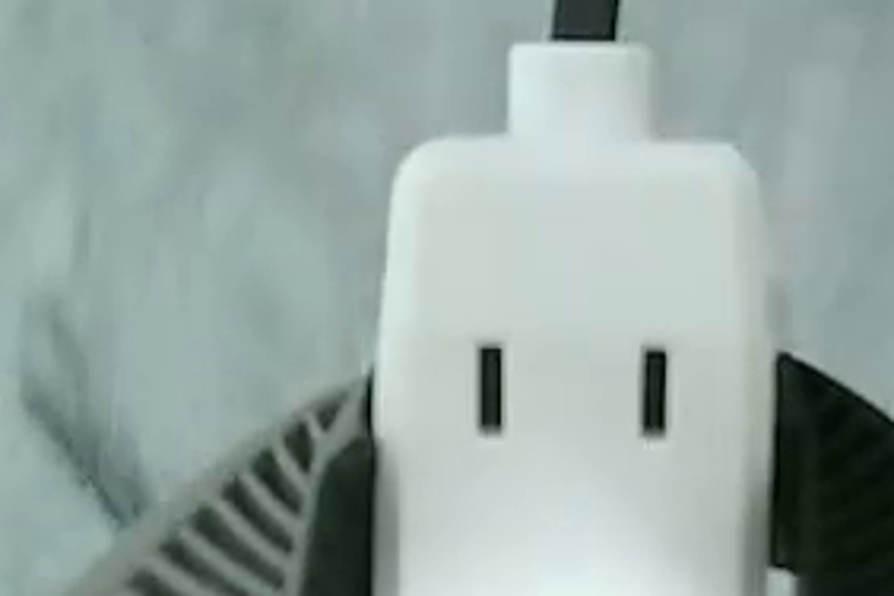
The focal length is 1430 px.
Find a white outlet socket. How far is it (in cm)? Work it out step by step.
Pixel: (575, 473)
Edges: (374, 416), (773, 425)
Apparent span = √((773 − 374)² + (425 − 416)²) = 399 px
Physical span ≈ 3.3 cm
Distance = focal length × physical span ÷ apparent span = 1430 × 3.3 ÷ 399 = 11.8 cm
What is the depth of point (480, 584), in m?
0.117
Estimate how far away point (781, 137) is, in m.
0.237
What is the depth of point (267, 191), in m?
0.260
